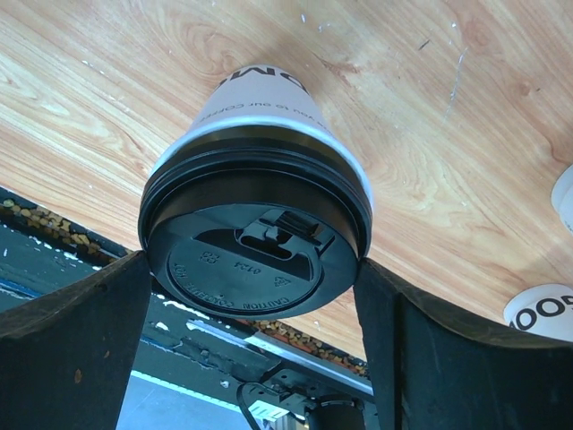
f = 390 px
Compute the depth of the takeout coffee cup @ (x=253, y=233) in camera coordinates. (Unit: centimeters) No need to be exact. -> Its depth is about 13 cm.
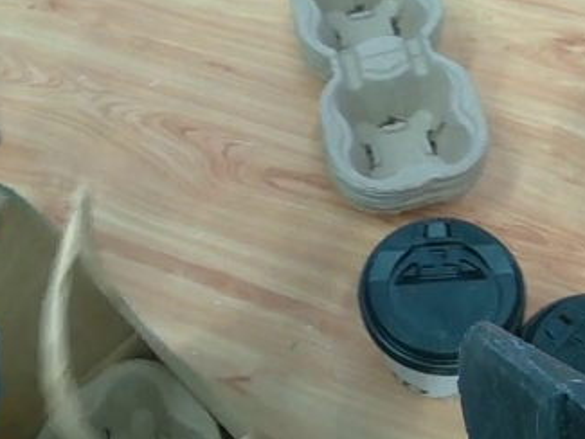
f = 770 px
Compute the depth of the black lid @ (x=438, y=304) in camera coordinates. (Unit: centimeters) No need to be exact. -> Its depth is about 42 cm.
